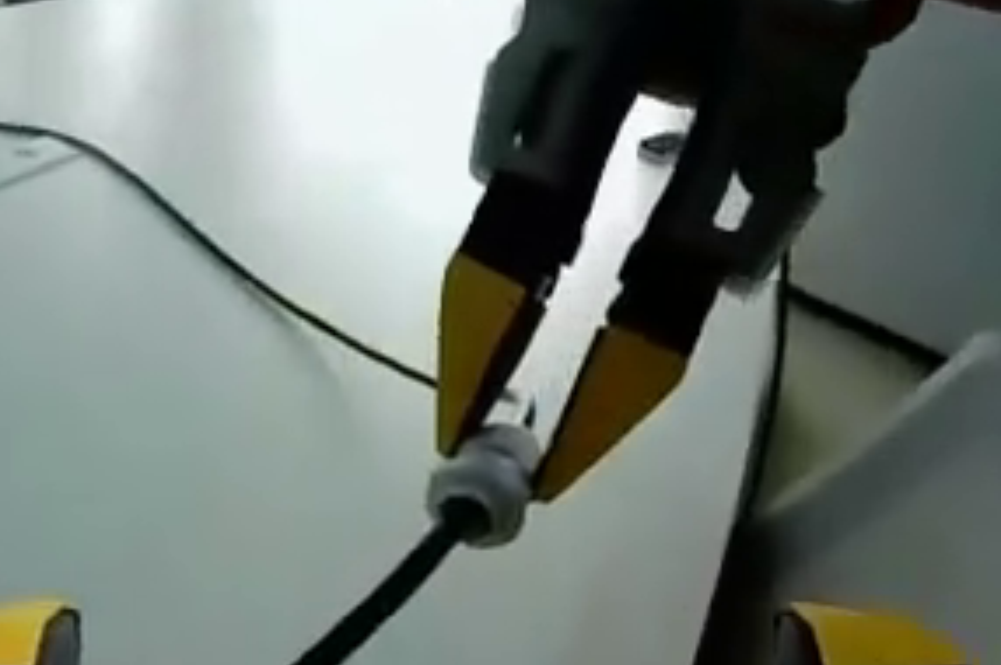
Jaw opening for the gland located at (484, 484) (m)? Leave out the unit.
0.022
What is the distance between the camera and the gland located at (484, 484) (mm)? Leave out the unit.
157
